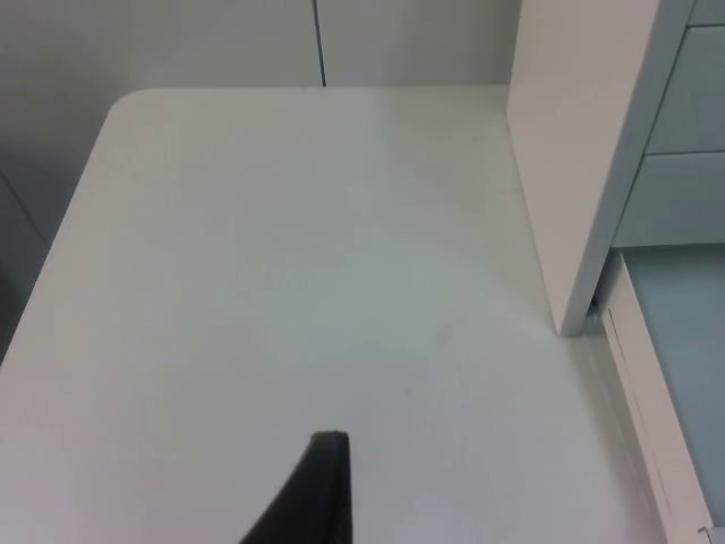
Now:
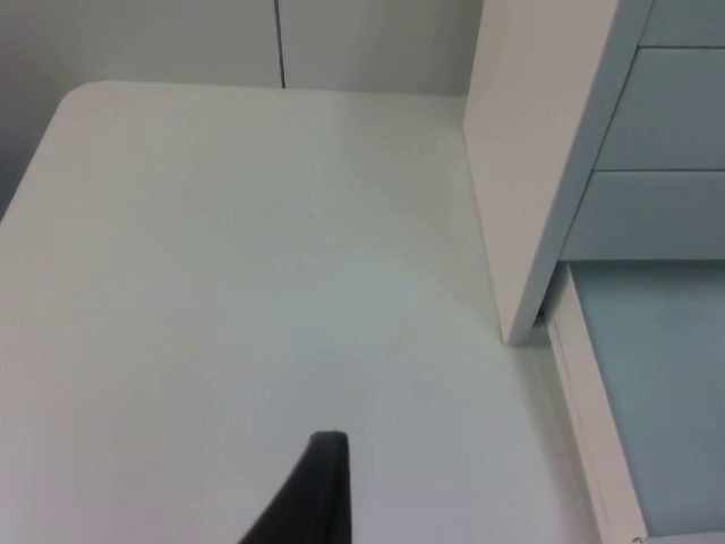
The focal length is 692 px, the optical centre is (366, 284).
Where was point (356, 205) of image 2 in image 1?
[400, 200]
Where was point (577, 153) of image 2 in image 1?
[627, 138]
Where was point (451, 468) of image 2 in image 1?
[507, 461]
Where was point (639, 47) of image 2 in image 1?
[688, 26]
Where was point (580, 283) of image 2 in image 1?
[634, 270]
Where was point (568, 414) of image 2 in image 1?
[625, 404]
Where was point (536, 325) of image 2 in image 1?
[589, 315]
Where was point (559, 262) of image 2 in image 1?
[611, 249]
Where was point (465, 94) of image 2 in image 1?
[507, 83]
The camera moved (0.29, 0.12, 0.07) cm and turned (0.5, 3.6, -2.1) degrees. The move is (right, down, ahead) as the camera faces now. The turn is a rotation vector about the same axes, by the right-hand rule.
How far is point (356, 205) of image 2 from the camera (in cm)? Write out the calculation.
Match in image 1: (400, 200)
Lens distortion: small
With the camera's turn undone = (400, 200) rotated by (-0.5, -3.6, 2.1) degrees = (359, 207)
Shift in x = 359 − 356 = 3 px, too small to triangulate
Depth by eye ≈ 59.8 cm
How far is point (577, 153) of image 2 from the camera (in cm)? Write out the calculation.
Match in image 1: (627, 138)
Lens distortion: small
With the camera's turn undone = (627, 138) rotated by (-0.5, -3.6, 2.1) degrees = (583, 156)
Shift in x = 583 − 577 = 6 px, too small to triangulate
Depth by eye ≈ 36.8 cm
